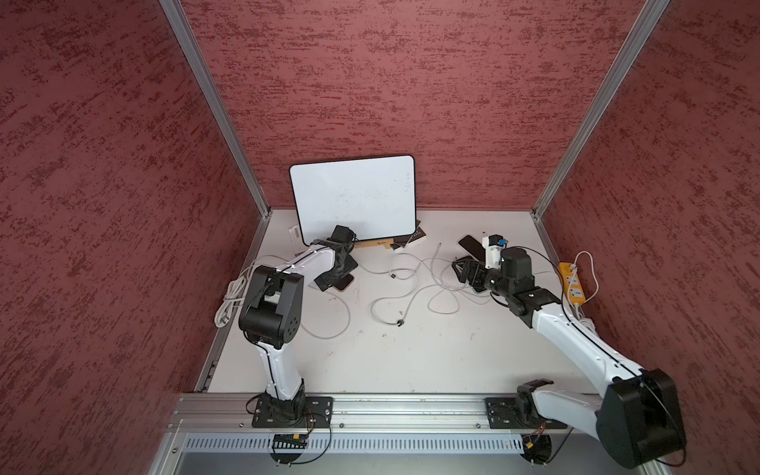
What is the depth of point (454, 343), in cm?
88.2
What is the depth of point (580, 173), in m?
1.019
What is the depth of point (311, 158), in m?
1.069
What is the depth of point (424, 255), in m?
1.089
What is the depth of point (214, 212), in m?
0.924
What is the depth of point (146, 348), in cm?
66.4
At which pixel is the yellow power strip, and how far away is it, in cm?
(568, 274), 101.7 cm
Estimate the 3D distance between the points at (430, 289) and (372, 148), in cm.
54.5
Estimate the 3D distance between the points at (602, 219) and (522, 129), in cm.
39.2
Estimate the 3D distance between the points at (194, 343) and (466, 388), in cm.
78.7
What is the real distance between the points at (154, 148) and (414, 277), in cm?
81.1
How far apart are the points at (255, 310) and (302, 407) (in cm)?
32.6
